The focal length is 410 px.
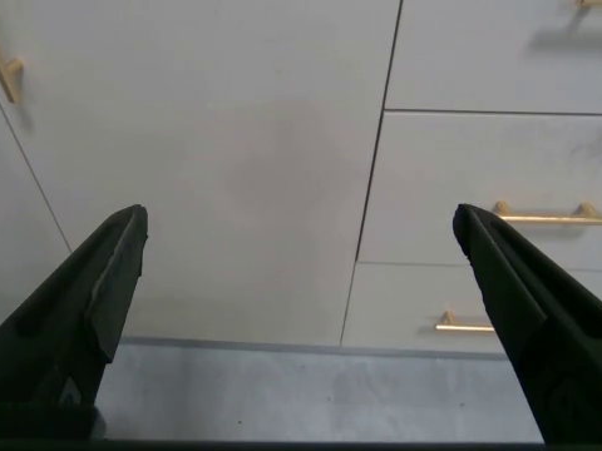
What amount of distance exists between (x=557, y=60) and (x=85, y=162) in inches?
18.52

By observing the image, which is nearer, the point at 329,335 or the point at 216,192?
the point at 216,192

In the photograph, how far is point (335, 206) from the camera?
0.477 meters

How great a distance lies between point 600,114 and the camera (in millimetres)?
404

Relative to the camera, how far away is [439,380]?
74.5 cm

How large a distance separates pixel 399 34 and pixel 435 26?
29 millimetres

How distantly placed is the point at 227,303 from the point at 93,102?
35.4 centimetres

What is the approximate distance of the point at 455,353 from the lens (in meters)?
0.765

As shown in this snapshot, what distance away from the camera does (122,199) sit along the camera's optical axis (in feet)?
1.562

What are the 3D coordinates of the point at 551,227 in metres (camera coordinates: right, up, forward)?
(0.296, -0.002, 0.503)

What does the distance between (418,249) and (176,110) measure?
335 mm

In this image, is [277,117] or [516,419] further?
[516,419]

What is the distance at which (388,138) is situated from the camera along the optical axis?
41.4cm

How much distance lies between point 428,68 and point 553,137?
15.6 cm

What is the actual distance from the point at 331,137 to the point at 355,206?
98mm

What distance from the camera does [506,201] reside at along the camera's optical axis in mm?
474

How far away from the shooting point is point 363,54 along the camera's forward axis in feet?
1.167

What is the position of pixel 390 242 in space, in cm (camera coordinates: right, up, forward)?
(11.1, -2.1, 51.8)

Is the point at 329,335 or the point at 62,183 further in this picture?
the point at 329,335

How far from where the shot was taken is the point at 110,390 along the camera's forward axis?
713 mm

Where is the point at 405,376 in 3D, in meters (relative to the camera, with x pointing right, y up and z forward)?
(0.187, -0.270, 0.745)
